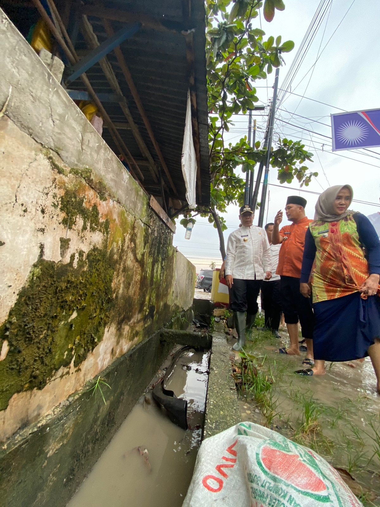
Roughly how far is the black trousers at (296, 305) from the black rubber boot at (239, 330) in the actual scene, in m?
I get 0.54 m.
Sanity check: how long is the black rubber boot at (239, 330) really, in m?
Maybe 0.34 m.
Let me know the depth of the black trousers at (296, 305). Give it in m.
It's 2.54 m away.
